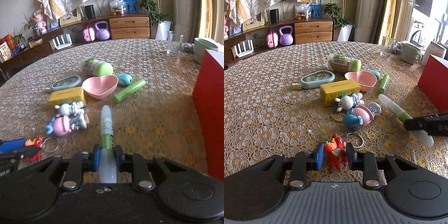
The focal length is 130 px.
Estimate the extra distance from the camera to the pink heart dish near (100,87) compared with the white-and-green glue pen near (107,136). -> Approx. 13.7cm
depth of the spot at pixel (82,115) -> Approx. 20.4cm
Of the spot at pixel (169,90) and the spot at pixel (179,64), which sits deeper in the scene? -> The spot at pixel (179,64)
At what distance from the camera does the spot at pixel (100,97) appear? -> Approx. 25.3cm
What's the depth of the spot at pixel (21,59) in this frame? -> Approx. 153.5cm
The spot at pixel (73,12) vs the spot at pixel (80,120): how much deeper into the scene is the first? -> Approx. 116.5cm
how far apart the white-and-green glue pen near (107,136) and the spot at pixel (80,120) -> Approx. 7.2cm
